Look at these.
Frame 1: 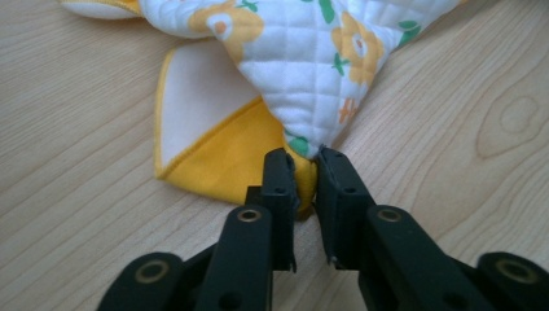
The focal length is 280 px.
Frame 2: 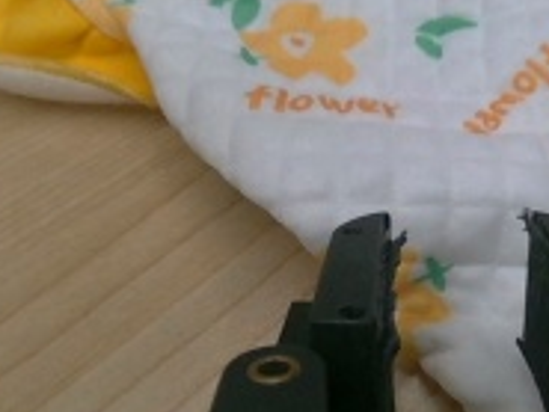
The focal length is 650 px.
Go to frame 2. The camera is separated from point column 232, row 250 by 14.3 centimetres.
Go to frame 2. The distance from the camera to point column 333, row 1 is 16.0 centimetres.
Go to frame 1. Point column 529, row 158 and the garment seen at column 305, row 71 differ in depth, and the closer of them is the garment seen at column 305, row 71.
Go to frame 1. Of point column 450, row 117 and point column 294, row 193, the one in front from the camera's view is point column 294, row 193.
